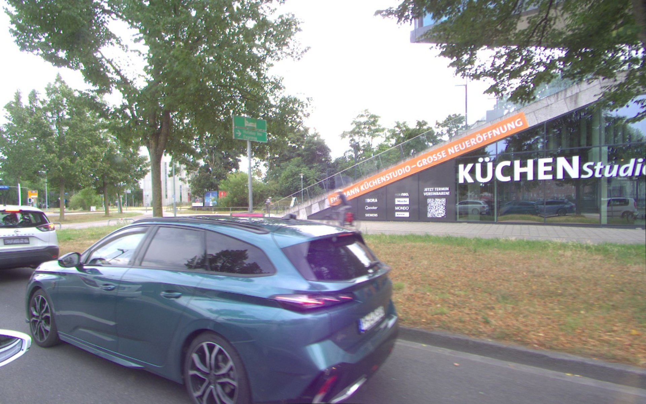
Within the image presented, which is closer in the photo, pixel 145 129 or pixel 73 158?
pixel 145 129

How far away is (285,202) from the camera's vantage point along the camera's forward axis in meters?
51.2

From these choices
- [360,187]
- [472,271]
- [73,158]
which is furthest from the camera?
[73,158]

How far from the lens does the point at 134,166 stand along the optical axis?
3737 centimetres

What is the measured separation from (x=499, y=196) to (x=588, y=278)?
37.7 feet

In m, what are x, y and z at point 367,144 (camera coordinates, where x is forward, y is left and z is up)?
(52.84, -7.05, 9.82)

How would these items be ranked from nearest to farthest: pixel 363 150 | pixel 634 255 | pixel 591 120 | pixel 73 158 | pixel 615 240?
pixel 634 255 < pixel 615 240 < pixel 591 120 < pixel 73 158 < pixel 363 150

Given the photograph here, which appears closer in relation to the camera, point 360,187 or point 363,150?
point 360,187

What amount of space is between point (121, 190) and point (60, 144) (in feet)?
51.0

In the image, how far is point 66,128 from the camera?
28.0 meters

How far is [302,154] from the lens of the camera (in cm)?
6115

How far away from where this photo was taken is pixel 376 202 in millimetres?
20358

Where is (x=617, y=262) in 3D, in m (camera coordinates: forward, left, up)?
(7.31, -6.51, -1.16)

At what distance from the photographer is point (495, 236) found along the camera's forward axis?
12486 mm

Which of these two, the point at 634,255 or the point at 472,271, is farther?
the point at 634,255

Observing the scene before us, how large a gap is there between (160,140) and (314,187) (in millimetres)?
42179

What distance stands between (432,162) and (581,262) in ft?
37.8

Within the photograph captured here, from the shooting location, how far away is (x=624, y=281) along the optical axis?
223 inches

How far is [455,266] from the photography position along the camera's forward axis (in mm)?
7007

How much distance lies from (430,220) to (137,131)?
1481cm

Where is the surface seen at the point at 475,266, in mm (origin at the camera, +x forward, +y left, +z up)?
(6953, -3197, -1187)

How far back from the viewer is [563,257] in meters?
8.08

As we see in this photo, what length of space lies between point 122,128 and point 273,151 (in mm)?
4352
